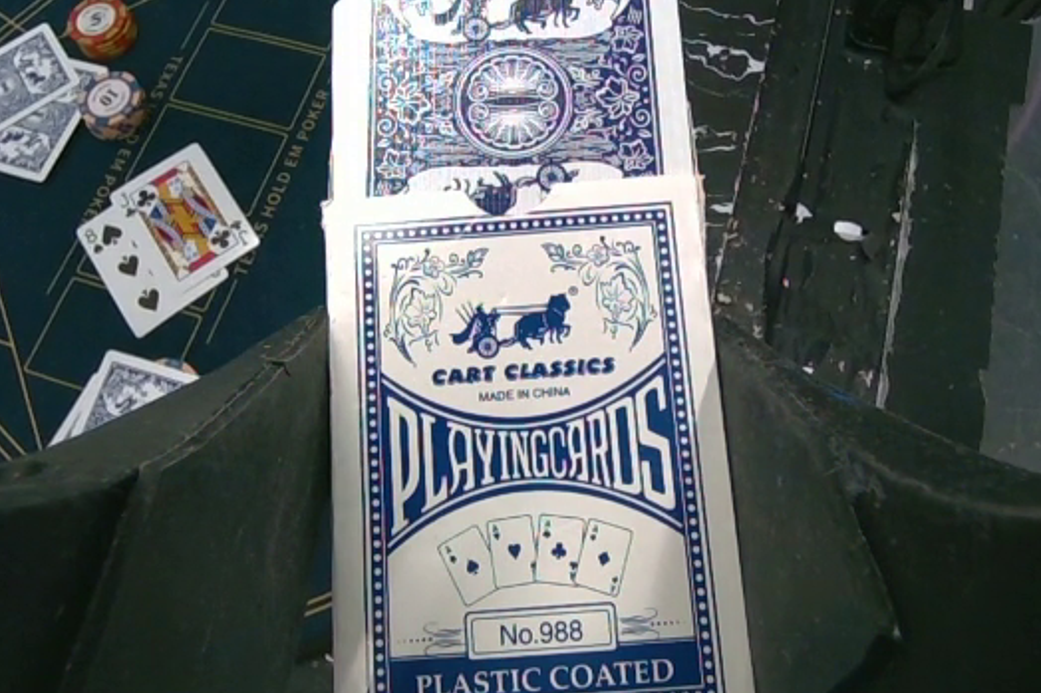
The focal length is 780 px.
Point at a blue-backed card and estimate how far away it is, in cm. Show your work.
Pixel: (511, 36)
Endpoints: (335, 59), (680, 48)
Size in pixels = √((680 − 335)² + (59 − 48)²) = 345 px
Physical size ≈ 6.5 cm
Distance from the camera = focal length × physical size ÷ size in pixels = 780 × 6.5 ÷ 345 = 14.7 cm
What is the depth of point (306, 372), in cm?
12.3
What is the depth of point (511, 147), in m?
0.14
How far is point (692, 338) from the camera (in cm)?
12.9
